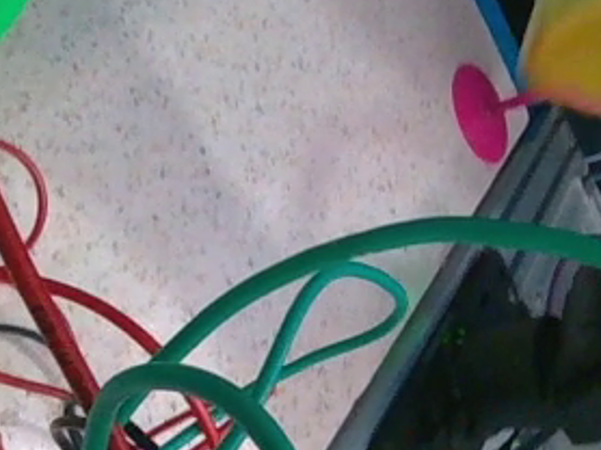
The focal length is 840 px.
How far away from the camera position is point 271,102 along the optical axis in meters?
0.438

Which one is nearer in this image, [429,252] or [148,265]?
[148,265]

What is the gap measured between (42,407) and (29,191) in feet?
0.264

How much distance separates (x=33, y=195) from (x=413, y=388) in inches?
9.69

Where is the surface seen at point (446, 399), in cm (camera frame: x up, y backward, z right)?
(-9.9, -47.5, 8.3)

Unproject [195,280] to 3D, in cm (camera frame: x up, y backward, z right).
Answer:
(-2.4, -37.1, -4.6)

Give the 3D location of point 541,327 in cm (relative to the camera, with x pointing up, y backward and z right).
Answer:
(-5.6, -45.8, 13.2)

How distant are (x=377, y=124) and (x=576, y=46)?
11.57 inches

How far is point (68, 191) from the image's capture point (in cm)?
33.1

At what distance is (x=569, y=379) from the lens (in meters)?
0.415

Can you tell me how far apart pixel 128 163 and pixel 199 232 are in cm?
4.6

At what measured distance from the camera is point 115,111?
0.358 metres

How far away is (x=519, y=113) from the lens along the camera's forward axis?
0.672 meters

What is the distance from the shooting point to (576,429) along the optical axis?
0.423m

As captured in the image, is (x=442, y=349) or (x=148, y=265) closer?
(x=148, y=265)

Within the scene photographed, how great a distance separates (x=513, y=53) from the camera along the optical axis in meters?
0.700

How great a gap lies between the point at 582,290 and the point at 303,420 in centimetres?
15.9

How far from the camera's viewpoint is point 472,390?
0.469 meters

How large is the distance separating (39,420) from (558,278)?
45.3 centimetres

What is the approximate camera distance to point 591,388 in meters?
0.405
